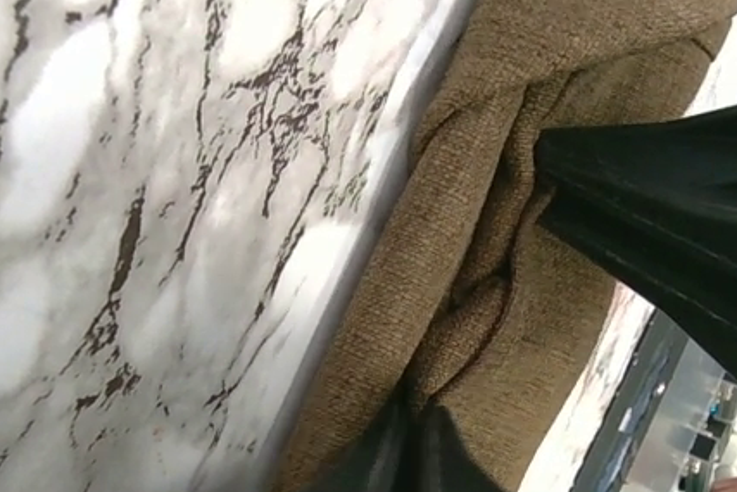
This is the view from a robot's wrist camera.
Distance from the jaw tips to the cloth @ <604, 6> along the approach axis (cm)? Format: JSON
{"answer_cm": 4.7}
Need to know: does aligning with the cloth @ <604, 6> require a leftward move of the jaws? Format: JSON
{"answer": false}
